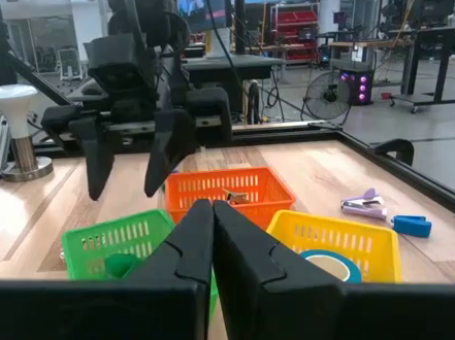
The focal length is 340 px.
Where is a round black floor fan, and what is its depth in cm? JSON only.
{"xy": [327, 99], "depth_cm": 340.2}
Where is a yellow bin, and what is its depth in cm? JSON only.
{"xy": [366, 242], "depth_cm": 32.8}
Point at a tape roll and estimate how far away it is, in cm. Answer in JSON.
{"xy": [329, 261], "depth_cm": 33.1}
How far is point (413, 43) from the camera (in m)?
3.409
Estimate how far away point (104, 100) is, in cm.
32.8
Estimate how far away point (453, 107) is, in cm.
353.6
